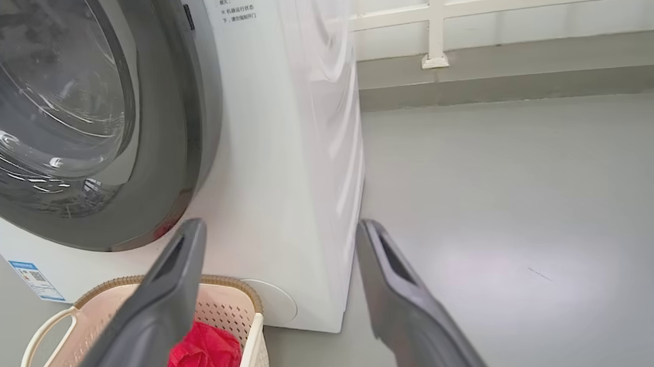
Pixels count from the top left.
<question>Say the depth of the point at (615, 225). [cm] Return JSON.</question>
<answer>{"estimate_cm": 74.7}</answer>
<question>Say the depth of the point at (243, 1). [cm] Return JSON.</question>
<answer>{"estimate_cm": 31.6}</answer>
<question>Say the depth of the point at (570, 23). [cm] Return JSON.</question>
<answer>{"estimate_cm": 130.9}</answer>
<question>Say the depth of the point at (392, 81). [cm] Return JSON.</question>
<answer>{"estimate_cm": 124.5}</answer>
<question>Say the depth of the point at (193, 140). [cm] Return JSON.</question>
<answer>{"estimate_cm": 34.6}</answer>
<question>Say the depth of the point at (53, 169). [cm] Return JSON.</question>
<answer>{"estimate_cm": 46.3}</answer>
